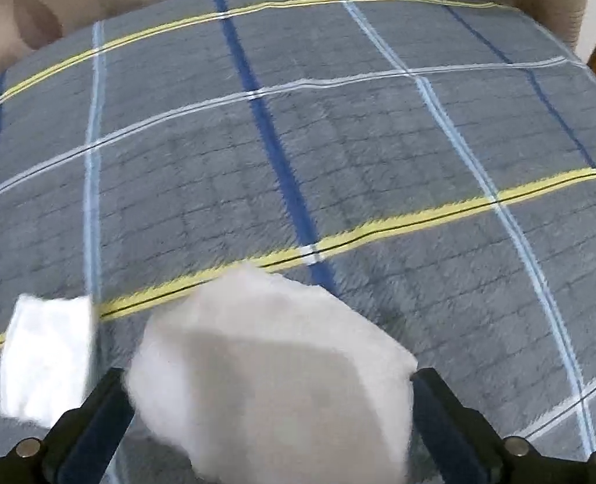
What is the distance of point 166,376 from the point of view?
0.100m

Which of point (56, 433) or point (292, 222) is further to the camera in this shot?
point (292, 222)

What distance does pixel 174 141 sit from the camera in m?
0.187

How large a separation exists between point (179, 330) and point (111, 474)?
7.9 centimetres

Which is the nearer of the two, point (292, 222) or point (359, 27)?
point (292, 222)

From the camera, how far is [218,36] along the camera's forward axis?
0.761ft

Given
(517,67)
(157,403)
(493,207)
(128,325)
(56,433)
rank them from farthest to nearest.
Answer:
(517,67) → (493,207) → (128,325) → (157,403) → (56,433)

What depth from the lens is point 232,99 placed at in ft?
0.661

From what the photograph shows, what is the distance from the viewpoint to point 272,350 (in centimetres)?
10.3

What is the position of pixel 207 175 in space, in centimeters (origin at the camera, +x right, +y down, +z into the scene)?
(-4.6, -3.4, 17.6)

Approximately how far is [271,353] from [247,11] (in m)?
0.266

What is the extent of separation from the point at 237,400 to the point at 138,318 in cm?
7.1

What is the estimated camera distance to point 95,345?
5.35 inches

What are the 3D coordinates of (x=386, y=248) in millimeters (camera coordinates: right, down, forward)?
(39, 3, 156)

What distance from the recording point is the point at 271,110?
0.196 m

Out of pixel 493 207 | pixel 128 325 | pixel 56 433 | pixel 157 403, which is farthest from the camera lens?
pixel 493 207

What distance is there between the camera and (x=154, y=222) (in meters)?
0.165

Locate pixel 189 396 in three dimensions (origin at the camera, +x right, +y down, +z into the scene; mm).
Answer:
(-32, 46, 97)

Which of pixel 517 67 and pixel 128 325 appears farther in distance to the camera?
pixel 517 67

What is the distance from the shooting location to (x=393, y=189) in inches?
6.70

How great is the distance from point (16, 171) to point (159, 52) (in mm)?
134

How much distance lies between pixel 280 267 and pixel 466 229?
0.091 meters

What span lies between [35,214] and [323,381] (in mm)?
187
